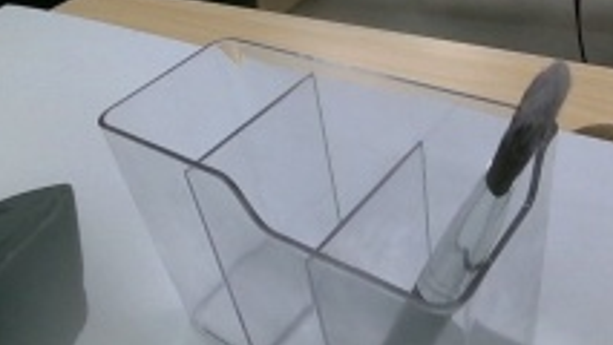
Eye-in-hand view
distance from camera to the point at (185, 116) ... 223 mm.
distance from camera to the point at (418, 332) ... 149 mm.
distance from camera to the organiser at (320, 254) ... 158 mm.
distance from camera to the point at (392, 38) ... 466 mm.
